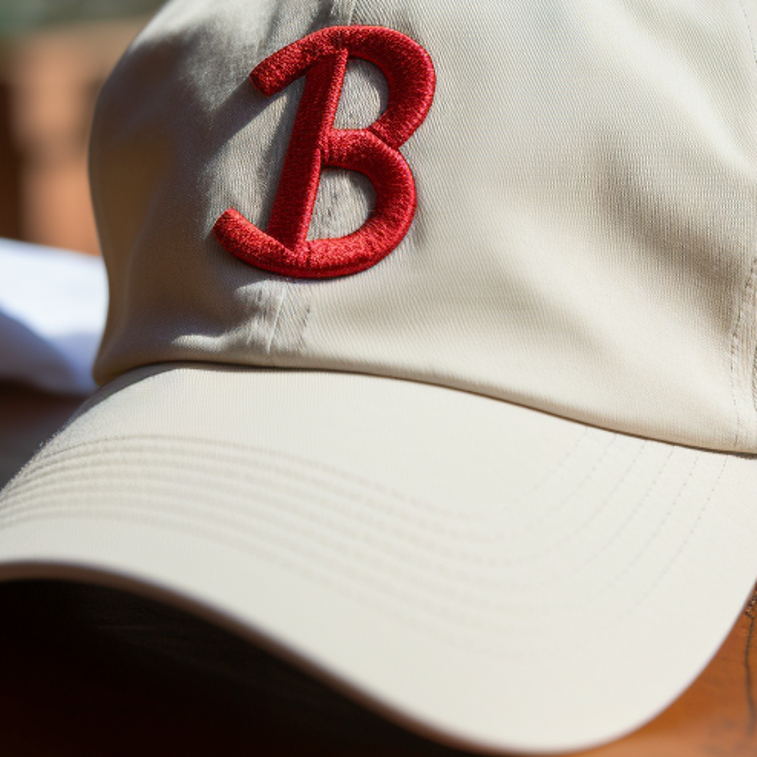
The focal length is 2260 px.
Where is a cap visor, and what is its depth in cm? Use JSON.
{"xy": [396, 541], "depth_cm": 43.8}
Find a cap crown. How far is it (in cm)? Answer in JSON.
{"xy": [549, 183], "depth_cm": 49.0}
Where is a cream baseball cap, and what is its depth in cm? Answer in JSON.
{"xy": [483, 310], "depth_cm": 48.3}
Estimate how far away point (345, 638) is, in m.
0.412
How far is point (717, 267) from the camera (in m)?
0.490
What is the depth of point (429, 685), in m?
0.408
